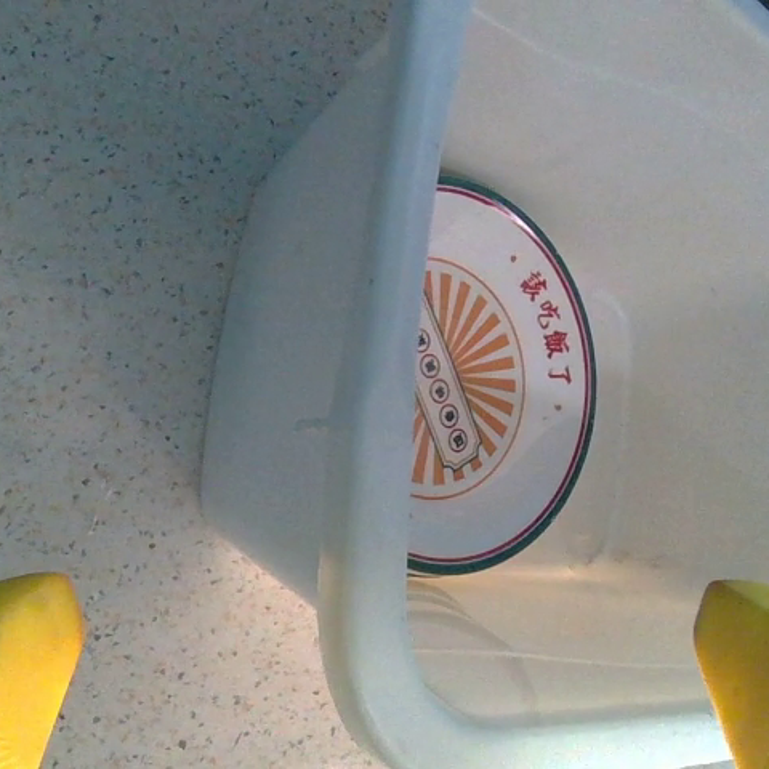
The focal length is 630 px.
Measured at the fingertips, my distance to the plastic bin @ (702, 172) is 27.2 cm.
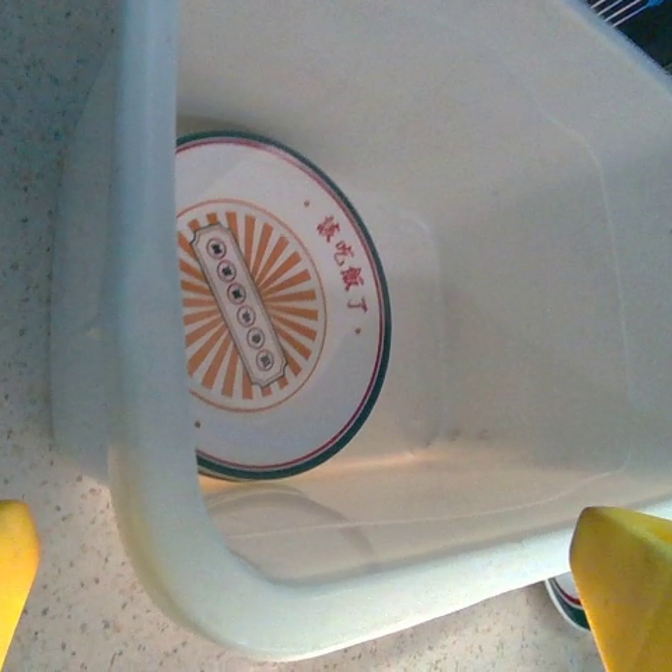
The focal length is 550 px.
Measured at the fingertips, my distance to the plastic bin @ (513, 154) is 31.7 cm.
